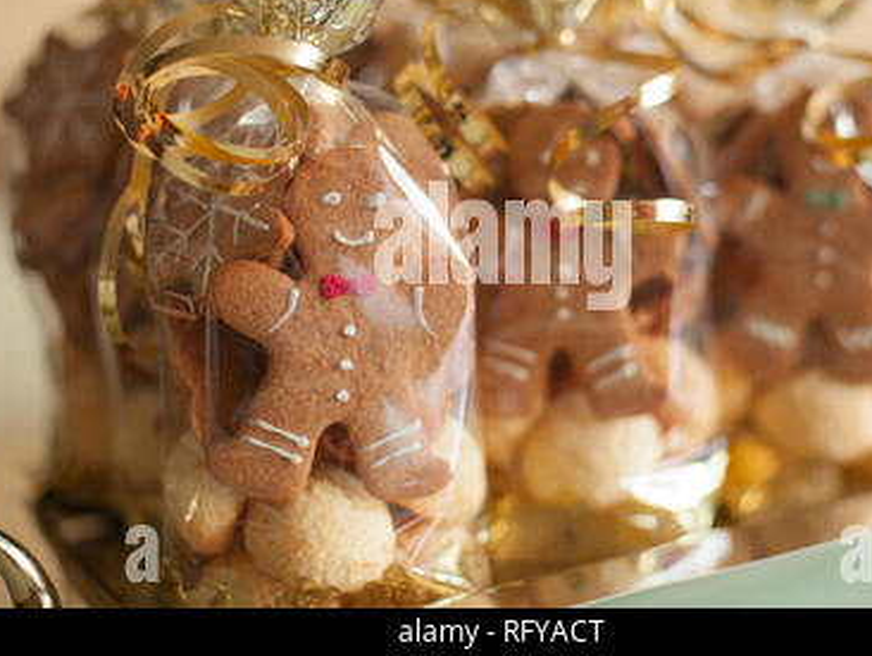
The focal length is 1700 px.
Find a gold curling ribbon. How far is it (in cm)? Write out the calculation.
Location: (184, 134)
Endpoints: (101, 318), (265, 36)
Span in pixels = √((265 - 101)² + (318 - 36)²) = 326 px
Physical span ≈ 7.4 cm
Depth = focal length × physical span / span in pixels = 1700 × 7.4 / 326 = 38.6 cm
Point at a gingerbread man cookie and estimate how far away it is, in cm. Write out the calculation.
Location: (339, 342)
Endpoints: (294, 497), (349, 146)
Span in pixels = √((349 - 294)² + (497 - 146)²) = 355 px
Physical span ≈ 8.1 cm
Depth = focal length × physical span / span in pixels = 1700 × 8.1 / 355 = 38.8 cm
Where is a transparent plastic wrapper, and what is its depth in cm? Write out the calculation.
Location: (594, 335)
Endpoints: (584, 58), (603, 554)
Span in pixels = √((603 - 584)² + (554 - 58)²) = 496 px
Physical span ≈ 13.2 cm
Depth = focal length × physical span / span in pixels = 1700 × 13.2 / 496 = 45.2 cm
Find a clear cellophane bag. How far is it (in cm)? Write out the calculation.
Location: (825, 285)
Endpoints: (825, 499), (830, 56)
Span in pixels = √((830 - 825)² + (499 - 56)²) = 443 px
Physical span ≈ 13.2 cm
Depth = focal length × physical span / span in pixels = 1700 × 13.2 / 443 = 50.7 cm
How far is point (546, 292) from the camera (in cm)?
44.5
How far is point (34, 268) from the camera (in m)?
0.510
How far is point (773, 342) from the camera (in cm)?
50.4
